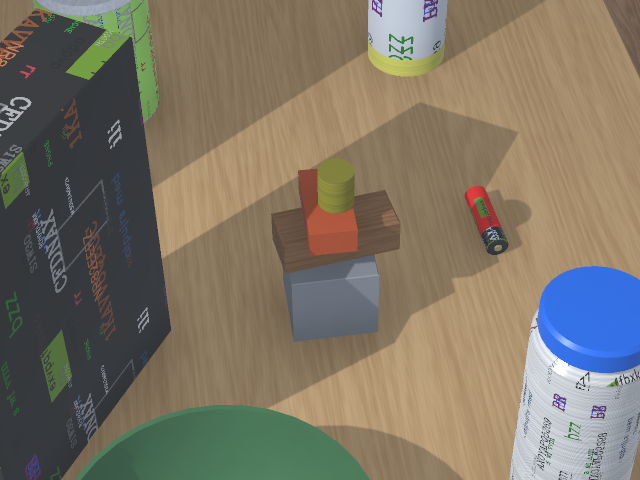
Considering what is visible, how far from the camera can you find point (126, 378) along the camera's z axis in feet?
2.669

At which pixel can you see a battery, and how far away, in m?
(486, 220), 0.894 m

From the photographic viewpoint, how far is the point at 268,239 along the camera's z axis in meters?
0.904

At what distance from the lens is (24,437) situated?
722 millimetres

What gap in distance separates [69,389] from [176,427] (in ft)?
0.210

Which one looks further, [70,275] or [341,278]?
[341,278]

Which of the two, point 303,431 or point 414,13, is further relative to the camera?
point 414,13

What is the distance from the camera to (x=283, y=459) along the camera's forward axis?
74.0 centimetres

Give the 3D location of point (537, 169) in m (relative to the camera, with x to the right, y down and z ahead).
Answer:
(0.145, -0.047, 0.947)

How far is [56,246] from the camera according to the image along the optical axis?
690 mm

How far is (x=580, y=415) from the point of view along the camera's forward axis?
2.203 ft

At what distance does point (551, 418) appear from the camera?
2.243ft

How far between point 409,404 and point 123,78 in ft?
0.833

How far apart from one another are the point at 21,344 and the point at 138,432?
0.079 m

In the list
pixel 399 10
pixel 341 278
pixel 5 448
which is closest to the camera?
pixel 5 448

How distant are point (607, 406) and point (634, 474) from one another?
0.127 metres

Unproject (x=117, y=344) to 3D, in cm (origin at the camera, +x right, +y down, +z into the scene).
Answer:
(-11.3, 5.8, 78.8)

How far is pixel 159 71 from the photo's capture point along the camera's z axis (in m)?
1.025
